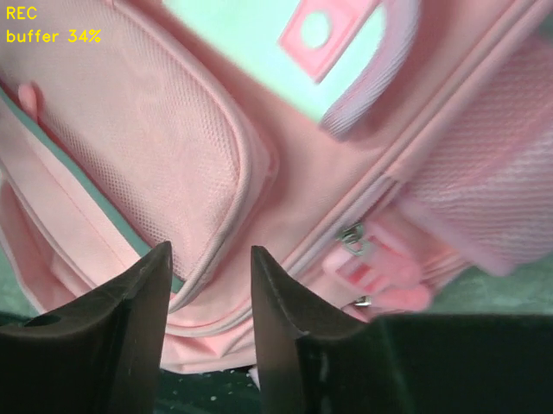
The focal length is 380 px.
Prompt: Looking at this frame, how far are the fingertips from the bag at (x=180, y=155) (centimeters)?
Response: 5.8 centimetres

